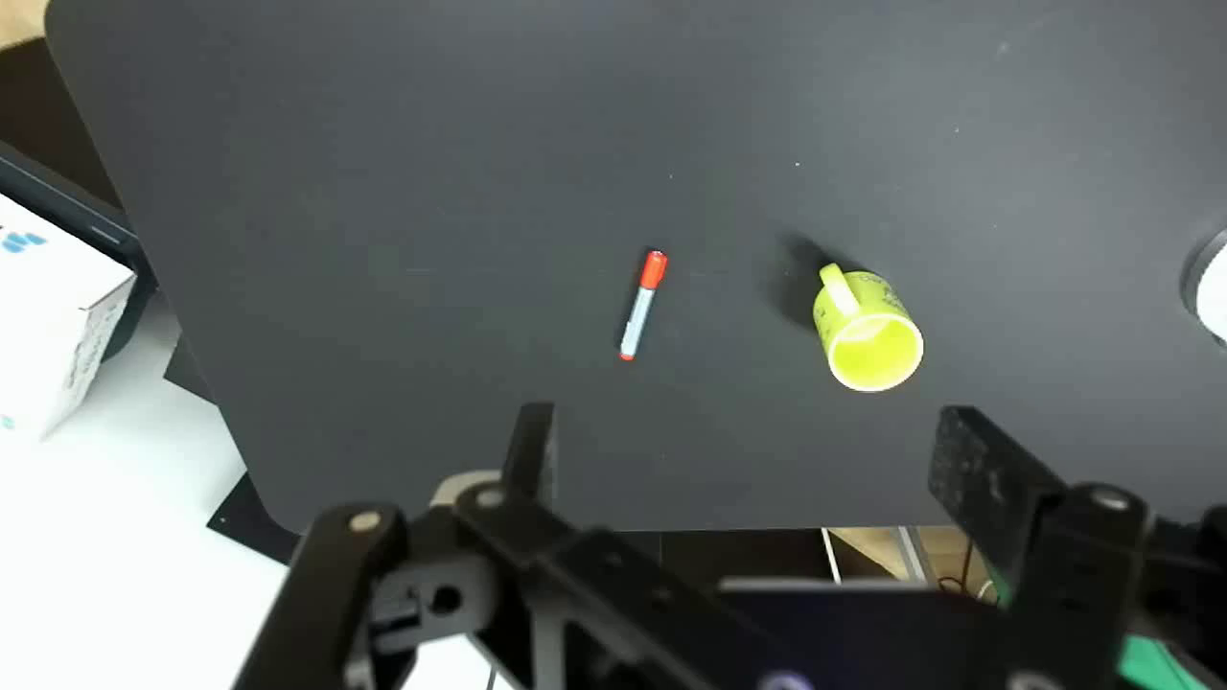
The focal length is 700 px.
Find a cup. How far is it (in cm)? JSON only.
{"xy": [863, 317], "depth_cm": 63.3}
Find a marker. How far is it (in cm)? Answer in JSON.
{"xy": [654, 266], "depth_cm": 72.5}
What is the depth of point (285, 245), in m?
0.753
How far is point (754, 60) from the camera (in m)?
0.626
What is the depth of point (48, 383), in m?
1.011
